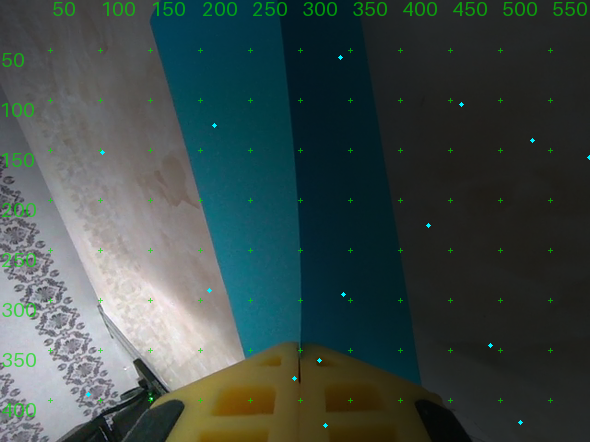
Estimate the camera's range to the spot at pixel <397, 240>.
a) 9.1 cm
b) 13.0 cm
a
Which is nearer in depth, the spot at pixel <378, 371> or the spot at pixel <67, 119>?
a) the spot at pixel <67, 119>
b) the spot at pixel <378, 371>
b
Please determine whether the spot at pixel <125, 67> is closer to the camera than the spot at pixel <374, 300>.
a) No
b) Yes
a
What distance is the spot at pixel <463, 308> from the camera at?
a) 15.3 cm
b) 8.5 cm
b
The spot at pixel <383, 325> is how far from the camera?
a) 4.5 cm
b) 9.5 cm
b
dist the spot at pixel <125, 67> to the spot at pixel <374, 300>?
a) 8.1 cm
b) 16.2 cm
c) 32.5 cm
b
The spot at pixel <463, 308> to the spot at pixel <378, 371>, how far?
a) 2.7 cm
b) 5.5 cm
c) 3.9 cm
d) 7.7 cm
a
